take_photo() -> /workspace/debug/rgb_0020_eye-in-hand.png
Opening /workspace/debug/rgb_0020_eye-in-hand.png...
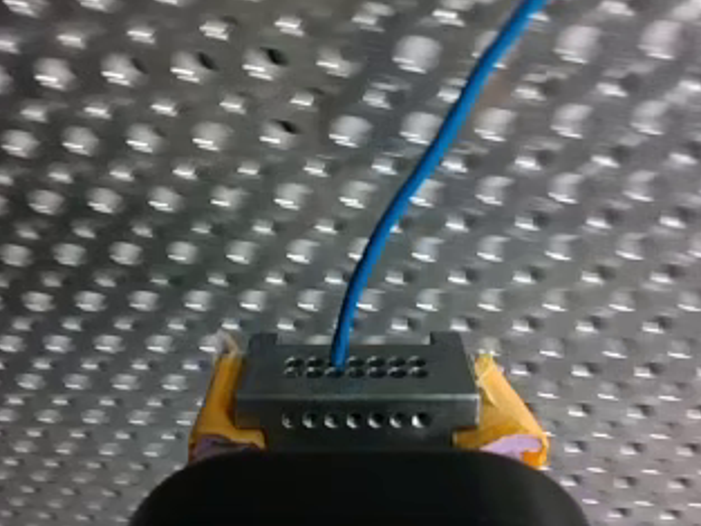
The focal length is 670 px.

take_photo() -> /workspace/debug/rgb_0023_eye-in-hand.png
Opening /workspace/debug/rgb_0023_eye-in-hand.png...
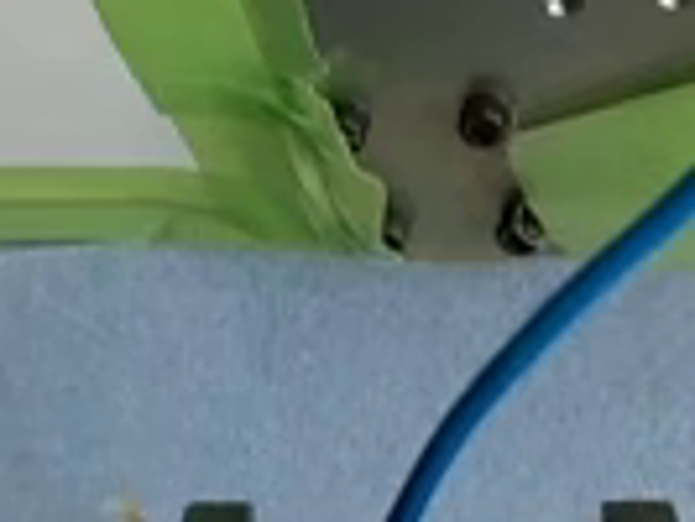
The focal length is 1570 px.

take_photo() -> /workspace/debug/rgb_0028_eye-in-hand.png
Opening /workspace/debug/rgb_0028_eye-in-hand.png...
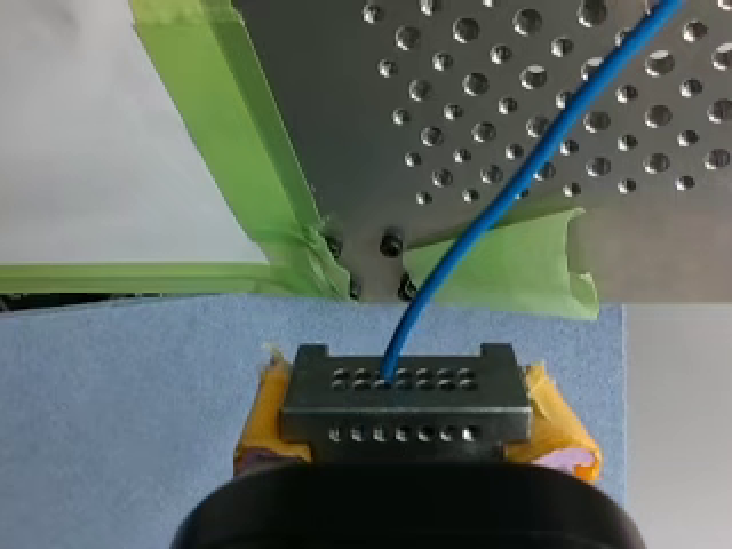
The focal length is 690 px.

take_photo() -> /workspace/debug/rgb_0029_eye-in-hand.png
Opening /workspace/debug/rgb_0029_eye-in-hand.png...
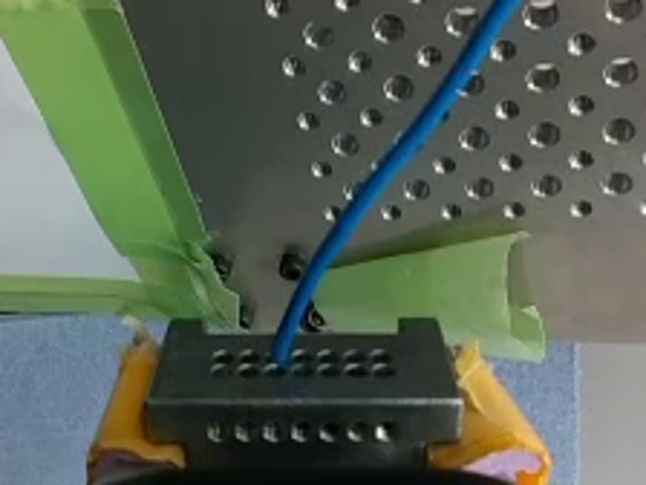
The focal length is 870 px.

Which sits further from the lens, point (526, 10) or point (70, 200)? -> The farther one is point (70, 200).
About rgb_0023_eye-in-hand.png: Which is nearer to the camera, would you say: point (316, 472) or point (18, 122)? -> Point (18, 122) sits closer.
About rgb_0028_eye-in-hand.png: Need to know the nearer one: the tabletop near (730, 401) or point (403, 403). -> Point (403, 403) is nearer the lens.
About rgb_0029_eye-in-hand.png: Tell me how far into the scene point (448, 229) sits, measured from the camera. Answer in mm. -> Roughly 299 mm from the viewpoint.
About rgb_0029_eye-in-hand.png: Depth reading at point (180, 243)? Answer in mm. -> Point (180, 243) sits about 331 mm away.
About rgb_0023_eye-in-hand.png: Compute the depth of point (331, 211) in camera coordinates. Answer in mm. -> The camera is 346 mm from point (331, 211).
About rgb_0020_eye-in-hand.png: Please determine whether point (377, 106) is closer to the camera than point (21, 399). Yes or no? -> yes
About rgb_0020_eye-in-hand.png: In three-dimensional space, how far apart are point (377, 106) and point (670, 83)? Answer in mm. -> About 74 mm apart.
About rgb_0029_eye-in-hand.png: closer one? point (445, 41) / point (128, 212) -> Pretty sure it's point (445, 41).
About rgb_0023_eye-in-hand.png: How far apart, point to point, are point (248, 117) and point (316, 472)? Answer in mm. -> Around 123 mm.
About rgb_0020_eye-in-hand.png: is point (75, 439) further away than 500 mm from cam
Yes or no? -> no
